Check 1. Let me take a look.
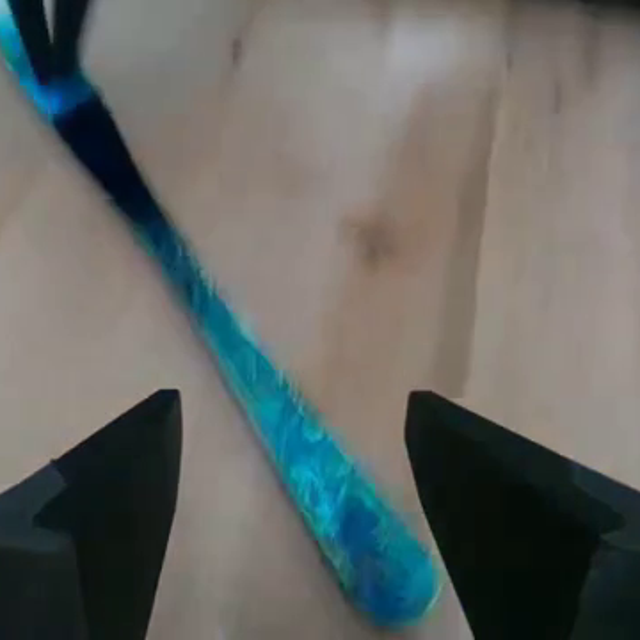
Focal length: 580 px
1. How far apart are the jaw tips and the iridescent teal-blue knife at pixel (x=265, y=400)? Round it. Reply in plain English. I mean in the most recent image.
I'd put it at 4 cm.
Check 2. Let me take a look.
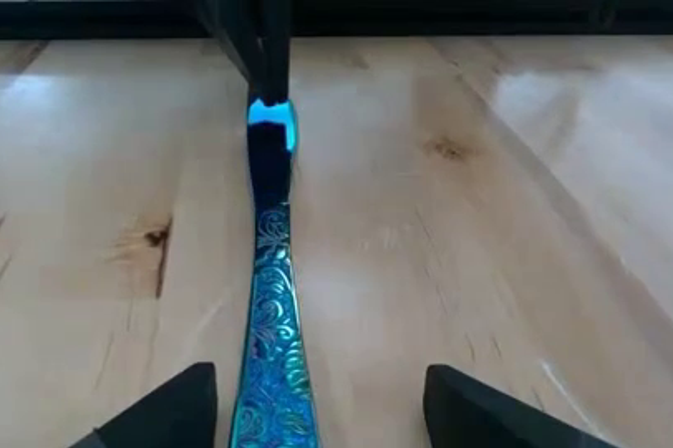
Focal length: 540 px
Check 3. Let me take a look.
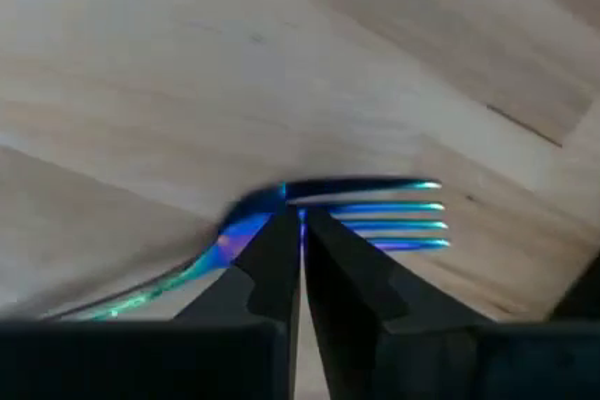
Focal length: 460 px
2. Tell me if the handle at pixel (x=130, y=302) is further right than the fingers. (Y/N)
N
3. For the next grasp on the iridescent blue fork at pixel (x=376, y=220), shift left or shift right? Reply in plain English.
The iridescent blue fork at pixel (x=376, y=220)? right.
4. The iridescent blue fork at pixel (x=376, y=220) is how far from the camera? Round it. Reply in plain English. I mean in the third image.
Somewhere near 13 cm.
